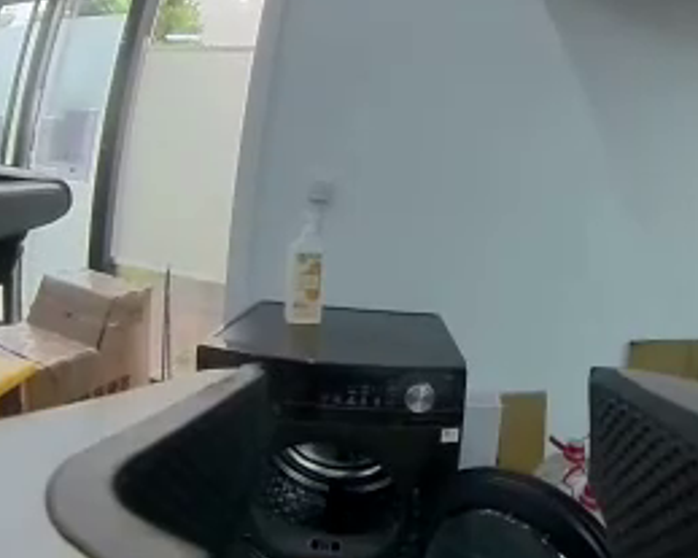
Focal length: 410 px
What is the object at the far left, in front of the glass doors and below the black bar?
A cardboard box

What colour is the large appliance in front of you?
Black

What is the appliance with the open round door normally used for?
Washing or drying clothes

How far is pixel (214, 287) from where the picture was taken in meters? A rough figure will do. Just the number.
2.2

How far does the camera sit from the small bottle near (305, 260) in meters? A rough figure will do. Just the number.
1.2

